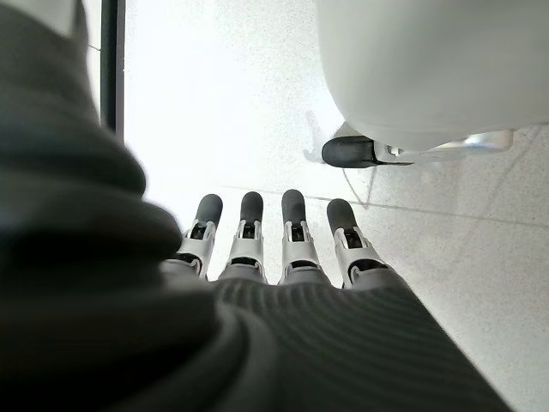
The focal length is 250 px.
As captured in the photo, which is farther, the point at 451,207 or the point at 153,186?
the point at 153,186

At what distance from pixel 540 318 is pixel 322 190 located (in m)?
0.45

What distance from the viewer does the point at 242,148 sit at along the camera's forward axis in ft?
1.95

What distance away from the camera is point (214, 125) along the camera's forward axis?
607 millimetres

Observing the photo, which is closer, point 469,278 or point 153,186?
point 469,278

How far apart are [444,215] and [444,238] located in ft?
0.14

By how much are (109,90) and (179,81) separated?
0.17 metres

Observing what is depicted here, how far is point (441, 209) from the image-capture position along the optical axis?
46.5 centimetres

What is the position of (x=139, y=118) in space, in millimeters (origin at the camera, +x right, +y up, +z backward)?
(-297, 235, -671)

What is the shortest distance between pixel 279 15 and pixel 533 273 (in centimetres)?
68.4

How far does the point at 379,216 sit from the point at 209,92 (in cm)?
46.4

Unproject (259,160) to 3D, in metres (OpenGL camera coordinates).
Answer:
(0.016, 0.109, -0.584)

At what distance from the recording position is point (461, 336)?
47.0 centimetres

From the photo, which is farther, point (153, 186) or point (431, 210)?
point (153, 186)

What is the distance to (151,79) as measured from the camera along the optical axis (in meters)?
0.64

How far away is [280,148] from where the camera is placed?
1.847ft

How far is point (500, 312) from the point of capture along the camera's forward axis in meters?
0.45

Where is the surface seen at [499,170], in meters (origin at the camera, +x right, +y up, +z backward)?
(0.427, 0.065, -0.435)

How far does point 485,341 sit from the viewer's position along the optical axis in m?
0.46

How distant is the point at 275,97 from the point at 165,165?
326 mm

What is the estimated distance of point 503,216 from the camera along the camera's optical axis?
43.9 centimetres
